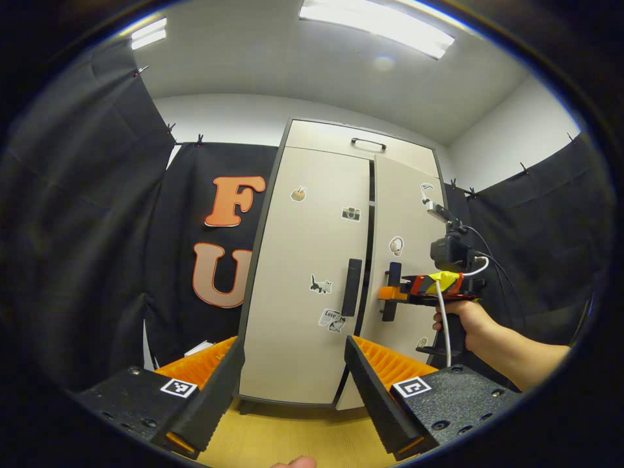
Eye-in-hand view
Does the surface at (166, 188) appear deeper in the image than the small white sticker @ (331, 318)? Reply YES or NO.
YES
Please compare the surface at (428, 108) and the surface at (173, 173) and say which is nearer to the camera. Answer in a sentence.
That's the surface at (173, 173).
What's the camera depth reading for the surface at (409, 153)? Tell me briefly.
Roughly 0.62 m.
Is the surface at (157, 341) nearer to the point the photo was taken from than the surface at (268, 152)? Reply YES or NO.
YES
Estimate, in the real 3D scene, the distance from the surface at (268, 152) to the small white sticker @ (331, 318). Tell me briefly.
About 1.00 m apart.
What's the depth of the surface at (328, 166) in this frame? Tell me briefly.
0.56 m or so.
